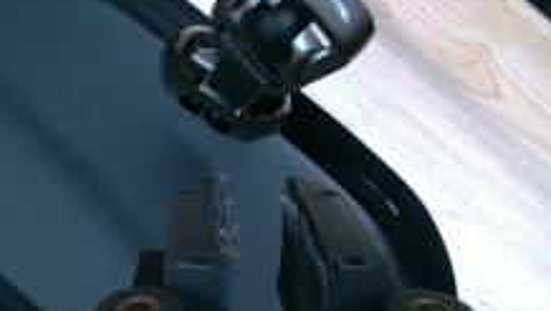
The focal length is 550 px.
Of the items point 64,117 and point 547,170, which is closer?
point 64,117

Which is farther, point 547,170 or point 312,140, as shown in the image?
point 547,170

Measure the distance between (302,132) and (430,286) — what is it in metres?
0.091

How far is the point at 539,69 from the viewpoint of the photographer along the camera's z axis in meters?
0.295

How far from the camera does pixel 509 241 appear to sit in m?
0.274

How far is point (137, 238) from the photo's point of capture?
0.799ft

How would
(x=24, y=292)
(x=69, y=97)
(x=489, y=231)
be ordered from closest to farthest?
1. (x=24, y=292)
2. (x=69, y=97)
3. (x=489, y=231)

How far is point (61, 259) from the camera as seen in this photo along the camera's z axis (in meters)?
0.237

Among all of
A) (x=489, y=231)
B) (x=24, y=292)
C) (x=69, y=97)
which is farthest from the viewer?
(x=489, y=231)

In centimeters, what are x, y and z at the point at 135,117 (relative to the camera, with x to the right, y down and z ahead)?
(-6.6, -1.8, 25.4)

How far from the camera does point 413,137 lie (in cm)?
27.7

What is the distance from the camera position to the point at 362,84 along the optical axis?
0.916 ft

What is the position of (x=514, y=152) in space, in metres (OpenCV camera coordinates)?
(0.115, 0.000, 0.284)

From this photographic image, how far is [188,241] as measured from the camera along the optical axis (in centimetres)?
8.2

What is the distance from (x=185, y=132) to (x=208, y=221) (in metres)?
0.173

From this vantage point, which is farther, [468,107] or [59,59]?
[468,107]

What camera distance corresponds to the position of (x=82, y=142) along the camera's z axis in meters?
0.248

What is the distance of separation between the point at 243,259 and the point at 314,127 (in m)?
0.068

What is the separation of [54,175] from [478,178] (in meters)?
0.202

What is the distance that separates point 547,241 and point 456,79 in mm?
89

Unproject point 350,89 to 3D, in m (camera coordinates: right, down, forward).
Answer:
(0.035, -0.031, 0.278)

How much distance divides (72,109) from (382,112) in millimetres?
149

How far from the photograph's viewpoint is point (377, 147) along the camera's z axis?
27.4 centimetres
